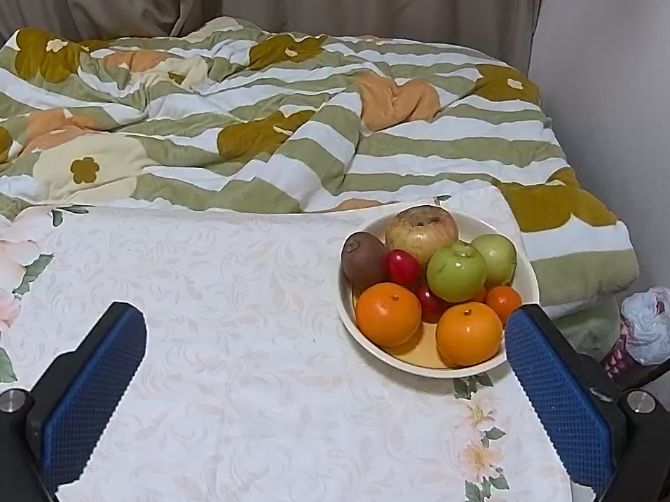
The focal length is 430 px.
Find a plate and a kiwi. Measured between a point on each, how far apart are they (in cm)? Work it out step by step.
Plate: at (416, 358), depth ≈ 35.6 cm
Kiwi: at (361, 258), depth ≈ 38.0 cm
Gap across the image ≈ 10.2 cm
Depth gap = 38.0 − 35.6 = 2.4 cm
Straight-line distance = √(gap across the image² + depth gap²) = √(10.2² + 2.4²) = 10.5 cm
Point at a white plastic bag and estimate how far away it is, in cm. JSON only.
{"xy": [654, 314], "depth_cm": 63.3}
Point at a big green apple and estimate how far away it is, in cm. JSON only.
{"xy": [455, 273], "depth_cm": 34.5}
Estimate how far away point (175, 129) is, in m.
0.940
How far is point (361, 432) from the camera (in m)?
0.311
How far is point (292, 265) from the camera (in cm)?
44.7
